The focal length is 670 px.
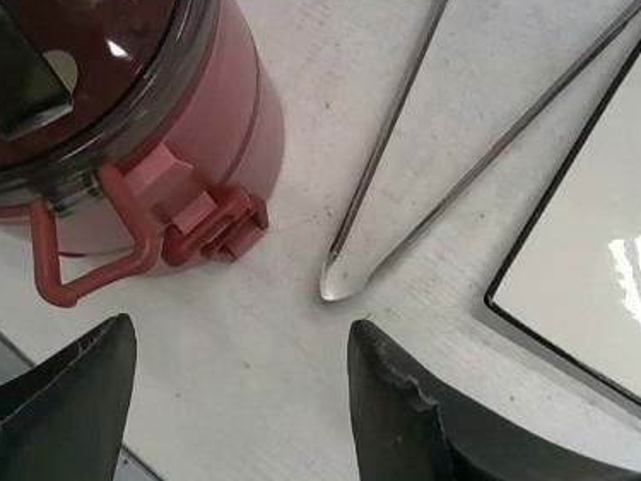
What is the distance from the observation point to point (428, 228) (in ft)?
1.10

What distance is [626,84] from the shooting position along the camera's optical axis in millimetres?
324

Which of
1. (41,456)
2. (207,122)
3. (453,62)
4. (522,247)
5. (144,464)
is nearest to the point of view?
(41,456)

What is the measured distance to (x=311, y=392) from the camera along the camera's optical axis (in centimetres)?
32.4

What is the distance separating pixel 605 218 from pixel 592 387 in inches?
3.03

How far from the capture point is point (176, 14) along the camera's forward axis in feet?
0.67

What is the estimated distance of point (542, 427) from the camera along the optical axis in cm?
30.9

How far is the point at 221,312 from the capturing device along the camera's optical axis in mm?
337

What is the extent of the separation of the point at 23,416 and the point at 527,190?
28.6cm

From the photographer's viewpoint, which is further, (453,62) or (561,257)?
(453,62)

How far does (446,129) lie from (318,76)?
0.07 meters

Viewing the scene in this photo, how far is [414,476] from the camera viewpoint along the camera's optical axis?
0.09 m

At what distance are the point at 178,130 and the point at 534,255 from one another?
0.567 feet

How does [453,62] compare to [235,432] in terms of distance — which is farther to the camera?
[453,62]

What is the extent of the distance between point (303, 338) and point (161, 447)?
9.0cm

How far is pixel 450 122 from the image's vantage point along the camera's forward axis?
344 mm

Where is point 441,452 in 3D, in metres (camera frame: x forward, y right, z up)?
(0.079, 0.014, -0.025)

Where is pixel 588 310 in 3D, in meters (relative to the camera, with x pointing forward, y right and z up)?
(0.303, 0.118, -0.031)

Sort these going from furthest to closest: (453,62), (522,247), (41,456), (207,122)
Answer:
(453,62) → (522,247) → (207,122) → (41,456)

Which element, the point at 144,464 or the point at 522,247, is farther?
the point at 144,464

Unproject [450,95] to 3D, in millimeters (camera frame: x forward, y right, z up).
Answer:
(347, 65, 73)

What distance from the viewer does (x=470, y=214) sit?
33.3cm

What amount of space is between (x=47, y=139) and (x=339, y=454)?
200 millimetres
